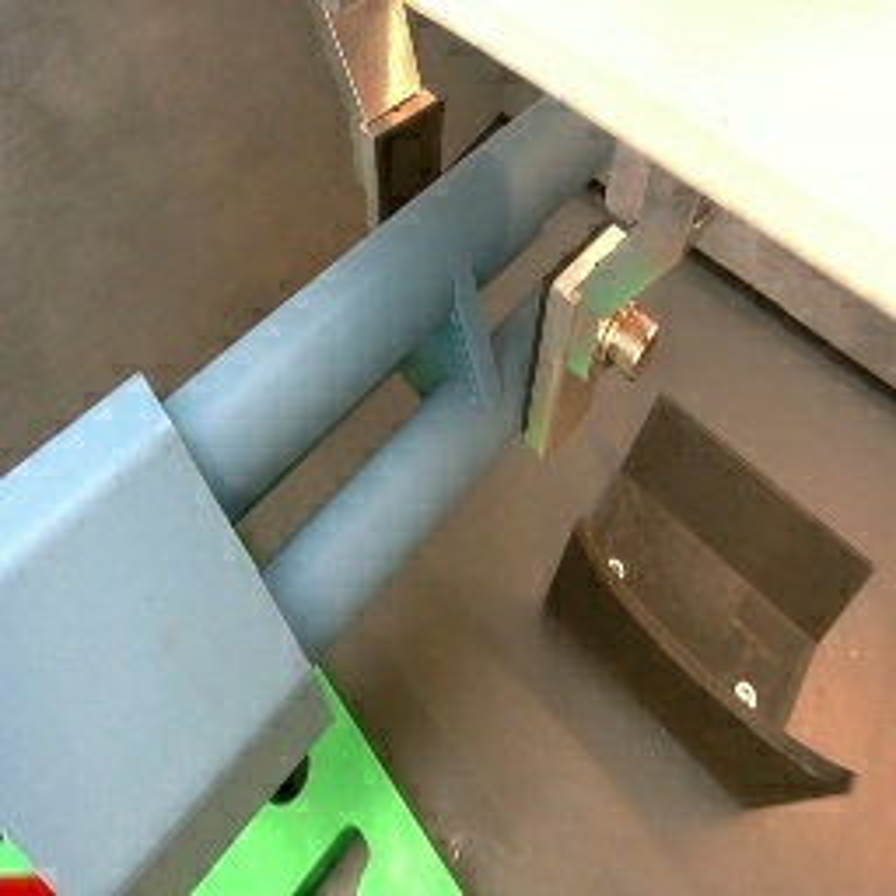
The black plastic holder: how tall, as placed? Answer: ~6.8cm
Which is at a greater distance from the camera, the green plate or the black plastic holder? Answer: The black plastic holder
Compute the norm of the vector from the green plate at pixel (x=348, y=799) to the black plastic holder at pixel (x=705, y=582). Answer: ~20.3cm
